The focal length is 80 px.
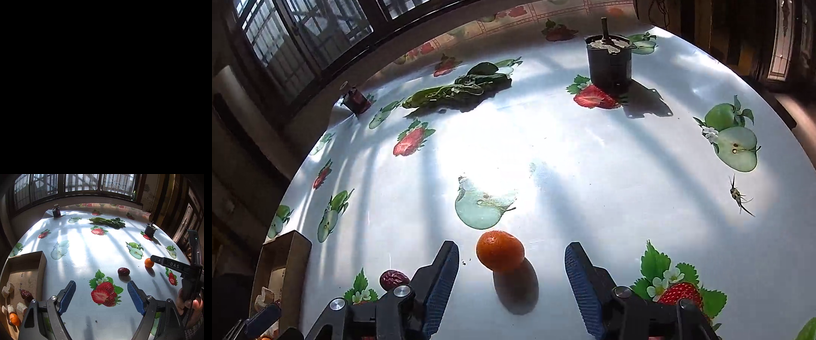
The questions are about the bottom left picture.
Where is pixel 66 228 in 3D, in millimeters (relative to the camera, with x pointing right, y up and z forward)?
(-168, 154, 330)

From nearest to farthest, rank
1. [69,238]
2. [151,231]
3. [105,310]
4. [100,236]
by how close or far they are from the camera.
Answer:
[105,310], [69,238], [100,236], [151,231]

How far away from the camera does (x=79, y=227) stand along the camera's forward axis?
0.340 metres

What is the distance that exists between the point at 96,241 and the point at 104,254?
7.0cm

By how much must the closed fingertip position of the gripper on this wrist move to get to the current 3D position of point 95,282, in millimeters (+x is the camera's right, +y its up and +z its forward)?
(-14, -20, 50)

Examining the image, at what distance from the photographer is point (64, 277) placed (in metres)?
0.178

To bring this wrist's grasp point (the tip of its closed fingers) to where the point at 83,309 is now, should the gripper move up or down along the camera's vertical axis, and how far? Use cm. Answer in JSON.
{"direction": "down", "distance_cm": 6.9}

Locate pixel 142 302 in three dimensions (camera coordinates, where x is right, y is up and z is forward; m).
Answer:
(0.043, -0.044, 0.065)

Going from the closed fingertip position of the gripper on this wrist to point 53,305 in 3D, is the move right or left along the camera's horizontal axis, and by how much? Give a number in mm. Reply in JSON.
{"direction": "left", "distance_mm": 48}

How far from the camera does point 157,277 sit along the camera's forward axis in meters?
0.206

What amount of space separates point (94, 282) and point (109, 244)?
0.152 m

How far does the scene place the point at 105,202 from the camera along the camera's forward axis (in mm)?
952

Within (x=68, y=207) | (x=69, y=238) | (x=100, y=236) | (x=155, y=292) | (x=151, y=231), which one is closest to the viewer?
(x=155, y=292)

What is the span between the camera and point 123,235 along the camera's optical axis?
328 millimetres

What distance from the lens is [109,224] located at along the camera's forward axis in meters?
0.375

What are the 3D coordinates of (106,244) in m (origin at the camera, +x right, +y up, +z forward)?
(0.016, 0.056, 0.275)

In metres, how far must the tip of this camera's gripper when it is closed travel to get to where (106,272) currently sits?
0.072

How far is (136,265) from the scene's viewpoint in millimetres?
227

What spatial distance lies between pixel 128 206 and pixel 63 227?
118.4 centimetres

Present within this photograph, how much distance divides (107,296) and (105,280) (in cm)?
4.0

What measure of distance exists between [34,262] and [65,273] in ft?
0.408

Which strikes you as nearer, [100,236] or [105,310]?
[105,310]

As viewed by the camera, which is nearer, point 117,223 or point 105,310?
point 105,310

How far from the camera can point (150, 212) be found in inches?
41.24

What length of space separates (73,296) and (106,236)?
24.4 cm

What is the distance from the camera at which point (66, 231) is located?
308mm

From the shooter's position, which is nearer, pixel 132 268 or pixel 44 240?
pixel 132 268
